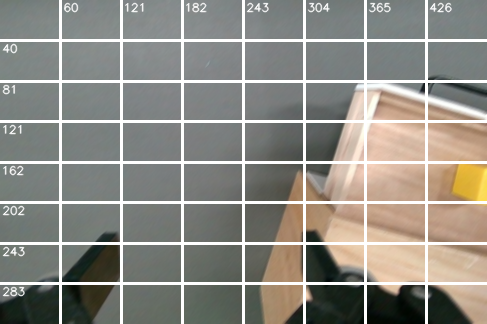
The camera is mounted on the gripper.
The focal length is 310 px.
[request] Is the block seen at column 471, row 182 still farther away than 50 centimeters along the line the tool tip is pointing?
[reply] No.
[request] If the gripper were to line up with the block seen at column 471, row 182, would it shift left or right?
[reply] Right.
